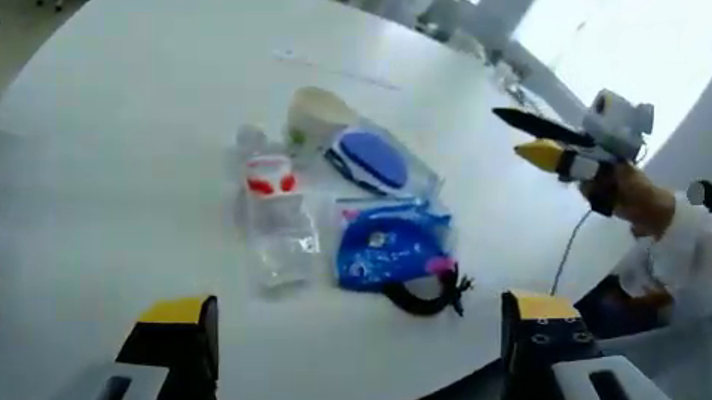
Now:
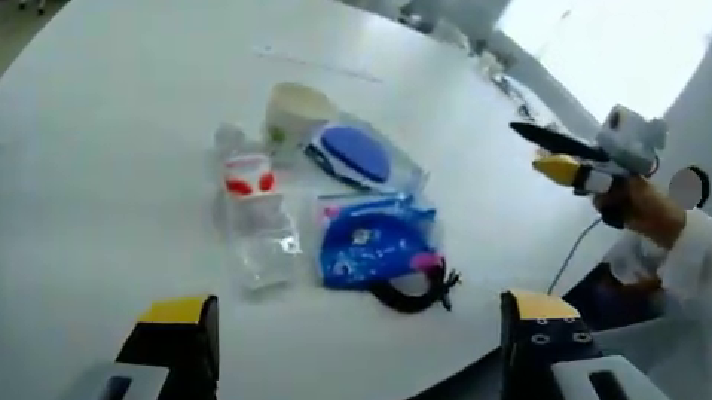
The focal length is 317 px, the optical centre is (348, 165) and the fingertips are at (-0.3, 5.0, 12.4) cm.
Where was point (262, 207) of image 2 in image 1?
[283, 207]
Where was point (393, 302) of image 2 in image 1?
[407, 305]
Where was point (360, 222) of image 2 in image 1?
[377, 225]
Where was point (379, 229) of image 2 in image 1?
[395, 233]
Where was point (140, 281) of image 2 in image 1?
[156, 277]
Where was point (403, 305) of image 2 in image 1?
[417, 308]
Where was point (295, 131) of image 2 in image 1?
[315, 134]
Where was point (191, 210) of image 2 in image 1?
[210, 209]
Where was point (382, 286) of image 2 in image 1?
[396, 288]
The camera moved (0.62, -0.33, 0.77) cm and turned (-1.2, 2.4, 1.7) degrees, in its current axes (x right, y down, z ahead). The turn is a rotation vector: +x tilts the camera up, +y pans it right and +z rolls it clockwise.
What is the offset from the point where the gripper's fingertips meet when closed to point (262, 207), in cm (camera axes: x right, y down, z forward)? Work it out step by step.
In image 1: (283, 207)
Lens distortion: small
Without the rotation = (283, 207) rotated by (1.2, -2.4, -1.7) degrees = (270, 203)
Parallax in x = 270 − 262 = 8 px, too small to triangulate
Estimated depth ≈ 26.5 cm
Right of the camera ≈ -7.4 cm
Down from the camera ≈ 3.7 cm
Offset = (right, down, depth) − fingertips = (-7.4, 3.7, 26.5) − (-0.3, 5.0, 12.4) = (-7.1, -1.3, 14.1) cm
Is that point where the fingertips would close? no
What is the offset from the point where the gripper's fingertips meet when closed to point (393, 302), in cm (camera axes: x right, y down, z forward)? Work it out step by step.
In image 1: (407, 305)
Lens distortion: small
Without the rotation = (407, 305) rotated by (1.2, -2.4, -1.7) degrees = (397, 295)
Parallax in y = 295 − 302 = -7 px, too small to triangulate
Estimated depth ≈ 30.1 cm
Right of the camera ≈ 4.5 cm
Down from the camera ≈ 14.0 cm
Offset = (right, down, depth) − fingertips = (4.5, 14.0, 30.1) − (-0.3, 5.0, 12.4) = (4.8, 9.0, 17.7) cm
Is that point where the fingertips would close? no
